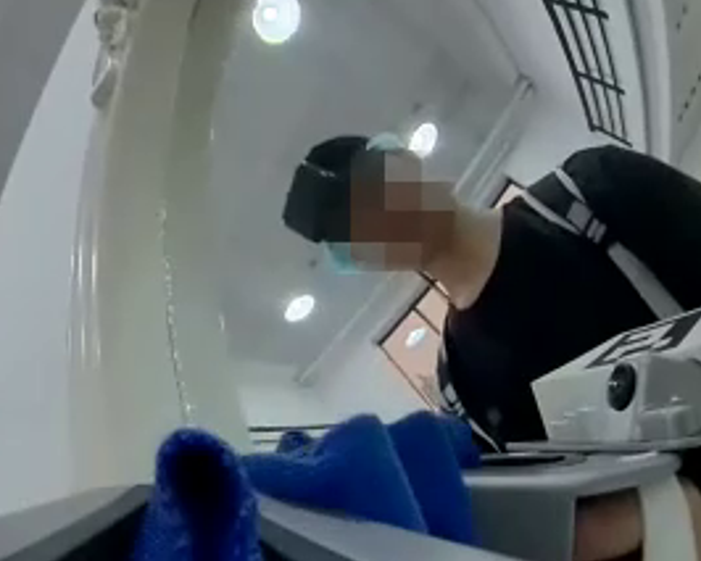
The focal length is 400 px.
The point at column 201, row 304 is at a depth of 178 mm.
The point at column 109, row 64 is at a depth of 189 mm.
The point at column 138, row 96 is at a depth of 186 mm.
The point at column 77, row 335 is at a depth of 144 mm.
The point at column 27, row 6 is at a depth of 2144 mm.
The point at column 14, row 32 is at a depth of 2179 mm.
